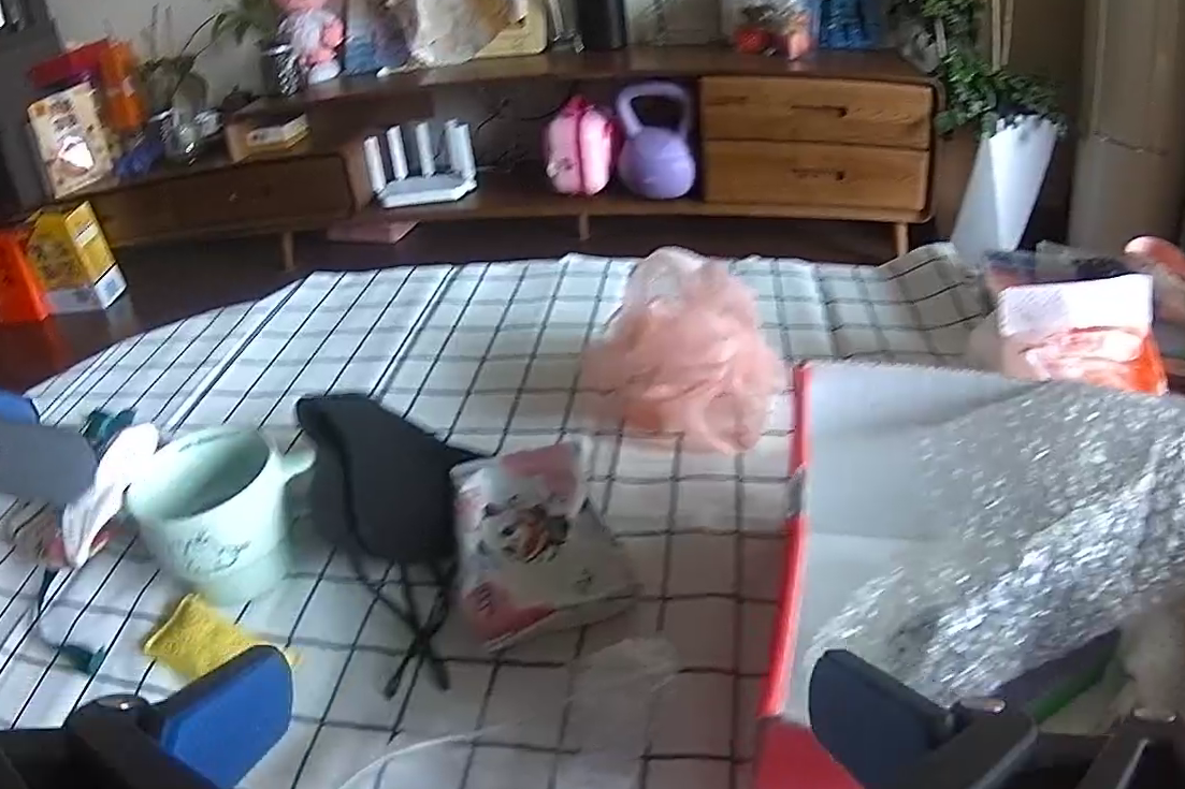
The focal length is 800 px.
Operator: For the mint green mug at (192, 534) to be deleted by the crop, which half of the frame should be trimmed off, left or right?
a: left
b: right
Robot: a: left
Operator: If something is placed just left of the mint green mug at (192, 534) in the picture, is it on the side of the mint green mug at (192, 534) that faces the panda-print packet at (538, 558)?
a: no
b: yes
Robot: a: no
